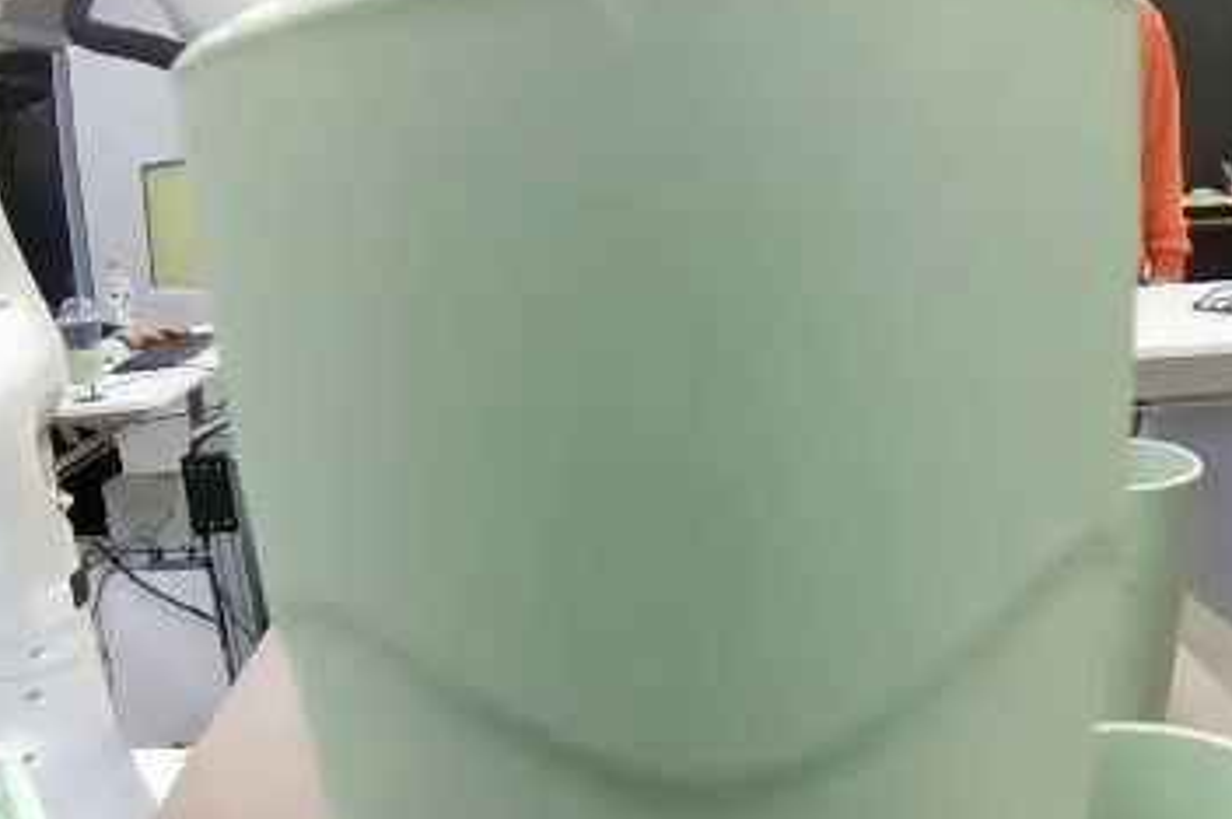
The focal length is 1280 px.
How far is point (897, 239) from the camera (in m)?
0.066
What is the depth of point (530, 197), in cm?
6.4
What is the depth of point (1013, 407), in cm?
7.2
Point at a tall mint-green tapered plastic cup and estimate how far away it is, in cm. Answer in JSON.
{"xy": [684, 397], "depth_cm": 6.6}
